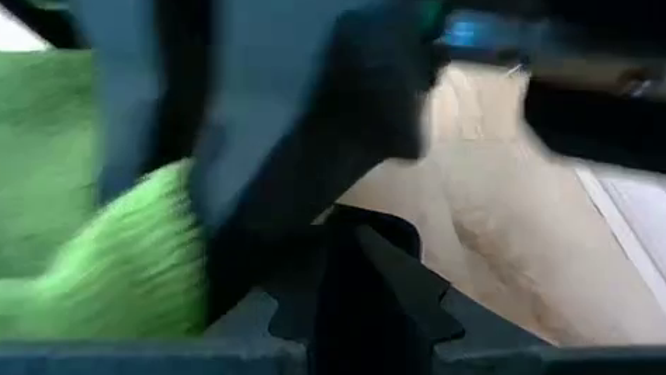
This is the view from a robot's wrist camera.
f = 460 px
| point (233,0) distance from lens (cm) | 6.5 |
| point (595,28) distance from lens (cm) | 8.5 |
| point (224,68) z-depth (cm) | 6.9 |
